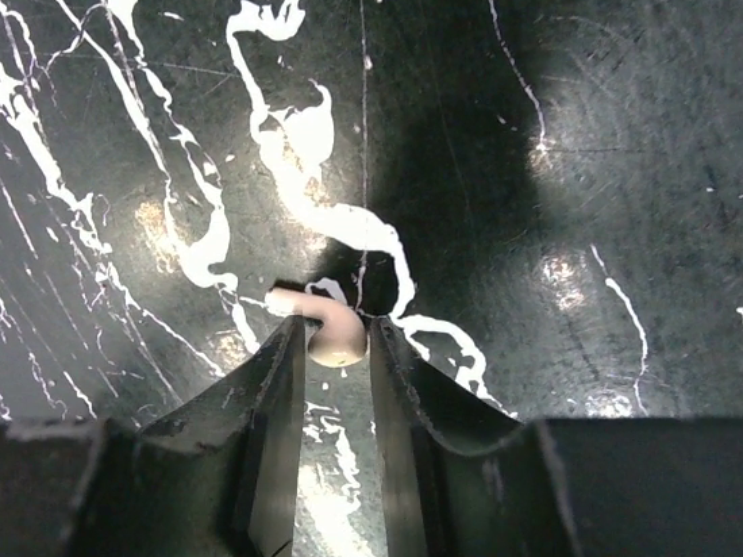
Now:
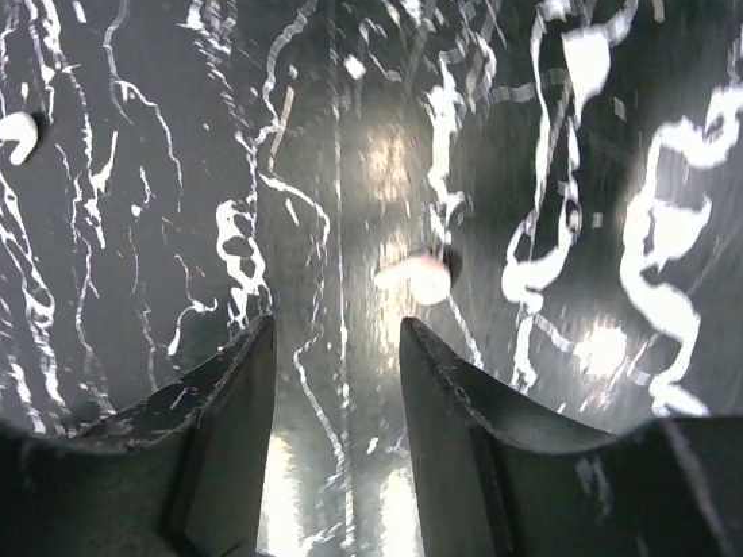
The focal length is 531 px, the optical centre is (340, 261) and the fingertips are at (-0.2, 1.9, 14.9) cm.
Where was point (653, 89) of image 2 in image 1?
out of view
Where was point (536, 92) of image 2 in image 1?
[81, 34]
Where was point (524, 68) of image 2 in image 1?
[54, 11]
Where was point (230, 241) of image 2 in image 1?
out of view
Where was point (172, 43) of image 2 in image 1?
out of view
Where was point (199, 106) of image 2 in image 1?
out of view
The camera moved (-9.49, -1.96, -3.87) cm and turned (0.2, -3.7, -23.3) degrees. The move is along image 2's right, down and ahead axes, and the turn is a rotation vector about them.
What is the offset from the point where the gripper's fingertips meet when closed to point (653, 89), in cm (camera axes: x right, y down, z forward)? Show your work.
Same point in image 1: out of view, so can't triangulate
Depth by eye: about 16.2 cm
Right of the camera: about 9.7 cm
Down from the camera: about -5.3 cm
Offset = (right, down, depth) - fingertips = (9.7, -5.3, 16.2) - (-0.2, 1.9, 14.9) = (9.9, -7.2, 1.3) cm
Between the fingers? no
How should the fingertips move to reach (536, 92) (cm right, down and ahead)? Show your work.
Same point in image 1: (81, 34)
Lens distortion: small
With the camera's turn undone = (81, 34) rotated by (-0.2, 3.7, 23.3) degrees = (228, -34)
Parallax in x = 228 - 536 = -308 px
Pixels from centre = 228 - 340 = -112 px
Depth = (focal length * move right - pixels from centre * move ahead) / parallax = (531 * (-9.49) - (-112) * (-3.87)) / (-308) = (-5039.19 - 433.44) / (-308) = -5472.63 / (-308) = 17.8 cm
Right of the camera = (x - centre x) * depth / focal length = (536 - 340) * 17.8 / 531 = 6.6 cm
Down from the camera = (y - centre y) * depth / focal length = (92 - 261) * 17.8 / 531 = -5.7 cm
Offset = (right, down, depth) - fingertips = (6.6, -5.7, 17.8) - (-0.2, 1.9, 14.9) = (6.8, -7.6, 2.9) cm
Between the fingers? no
